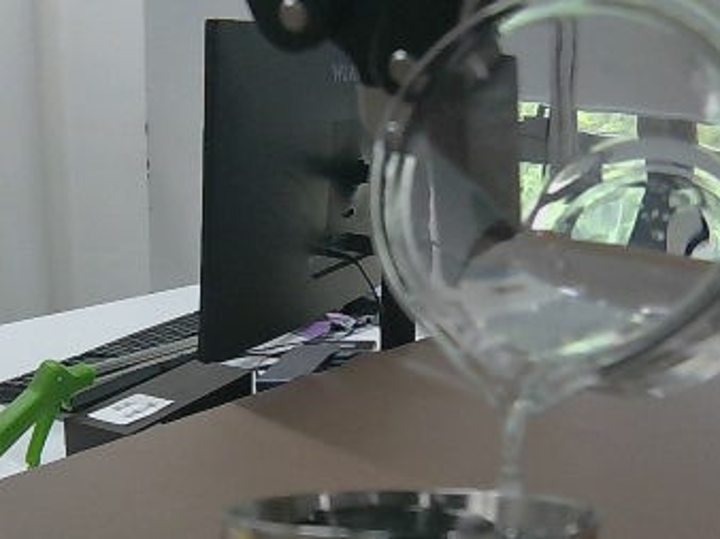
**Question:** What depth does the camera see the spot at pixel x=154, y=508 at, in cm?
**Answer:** 70.5 centimeters

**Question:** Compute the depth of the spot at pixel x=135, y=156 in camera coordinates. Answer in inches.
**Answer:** 94.7 inches

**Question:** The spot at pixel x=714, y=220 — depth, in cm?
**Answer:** 16.8 centimeters

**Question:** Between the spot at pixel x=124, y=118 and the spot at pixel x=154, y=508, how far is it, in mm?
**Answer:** 1834 millimeters

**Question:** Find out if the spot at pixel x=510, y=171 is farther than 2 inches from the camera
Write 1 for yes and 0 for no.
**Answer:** 1

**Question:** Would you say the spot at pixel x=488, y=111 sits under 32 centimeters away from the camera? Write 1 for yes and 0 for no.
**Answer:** 1

